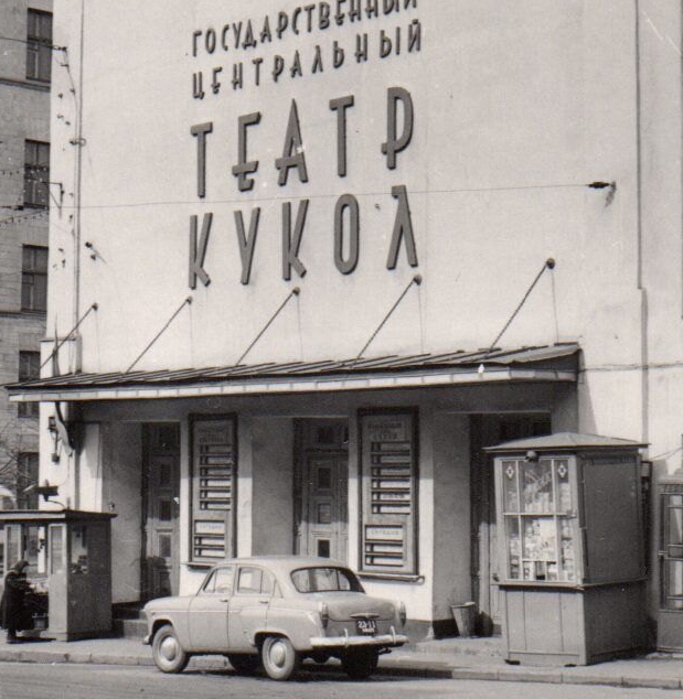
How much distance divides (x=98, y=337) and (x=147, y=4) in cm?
613

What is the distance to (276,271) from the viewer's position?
27.9 m

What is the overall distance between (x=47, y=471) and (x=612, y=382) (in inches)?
497

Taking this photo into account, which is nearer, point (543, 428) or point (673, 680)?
point (673, 680)

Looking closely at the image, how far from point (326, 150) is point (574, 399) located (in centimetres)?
644

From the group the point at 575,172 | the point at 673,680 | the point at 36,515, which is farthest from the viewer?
the point at 36,515

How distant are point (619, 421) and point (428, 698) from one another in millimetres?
5884

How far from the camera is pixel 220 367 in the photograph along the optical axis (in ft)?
92.7

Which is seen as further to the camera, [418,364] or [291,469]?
[291,469]

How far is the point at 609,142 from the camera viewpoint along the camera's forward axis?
23027 millimetres

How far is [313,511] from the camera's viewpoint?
27807 millimetres

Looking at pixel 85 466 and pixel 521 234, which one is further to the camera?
pixel 85 466

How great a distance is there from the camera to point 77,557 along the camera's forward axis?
90.3ft

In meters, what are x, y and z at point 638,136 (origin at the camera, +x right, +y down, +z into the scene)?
(4.05, -2.91, 22.78)

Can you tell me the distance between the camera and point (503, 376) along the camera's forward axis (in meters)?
22.5

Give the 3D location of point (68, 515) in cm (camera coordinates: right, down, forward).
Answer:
(-438, 267, 2748)

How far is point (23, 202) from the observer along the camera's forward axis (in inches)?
2288

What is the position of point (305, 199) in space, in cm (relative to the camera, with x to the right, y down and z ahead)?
(-59, -245, 2743)

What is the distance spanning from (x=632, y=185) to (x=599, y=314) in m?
1.82

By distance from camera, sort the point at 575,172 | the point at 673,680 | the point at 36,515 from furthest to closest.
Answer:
the point at 36,515, the point at 575,172, the point at 673,680

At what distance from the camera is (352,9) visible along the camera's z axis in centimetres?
2675

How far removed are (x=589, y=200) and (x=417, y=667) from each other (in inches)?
267

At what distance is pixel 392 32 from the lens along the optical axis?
85.7 feet
